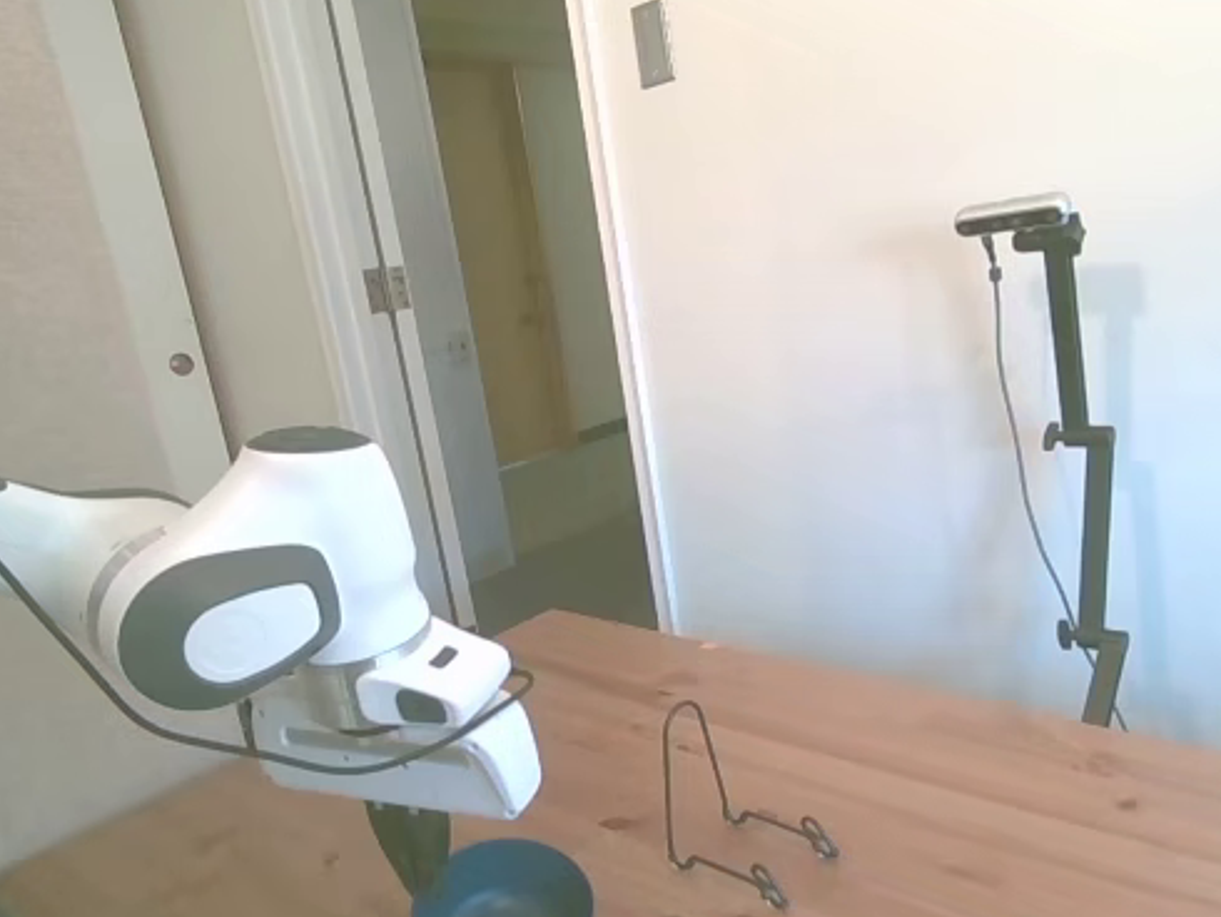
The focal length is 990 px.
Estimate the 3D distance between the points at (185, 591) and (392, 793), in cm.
22.0
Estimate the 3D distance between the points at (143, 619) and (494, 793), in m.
0.233
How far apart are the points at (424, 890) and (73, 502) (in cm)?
34.1
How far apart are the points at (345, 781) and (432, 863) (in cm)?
8.4
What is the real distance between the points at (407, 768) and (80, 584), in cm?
21.9
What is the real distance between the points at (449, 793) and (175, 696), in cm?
18.8
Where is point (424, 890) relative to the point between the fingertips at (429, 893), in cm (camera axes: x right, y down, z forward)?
0.1, -0.8, -1.7
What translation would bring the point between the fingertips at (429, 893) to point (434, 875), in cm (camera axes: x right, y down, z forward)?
0.9, -2.0, -2.0
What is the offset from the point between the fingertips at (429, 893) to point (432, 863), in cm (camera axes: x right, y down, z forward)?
0.9, -3.1, -2.7
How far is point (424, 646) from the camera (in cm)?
61.2
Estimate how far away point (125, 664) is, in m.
0.494
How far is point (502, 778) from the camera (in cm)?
60.7
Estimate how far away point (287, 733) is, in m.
0.658
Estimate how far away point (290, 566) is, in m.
0.524
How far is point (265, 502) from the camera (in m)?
0.532
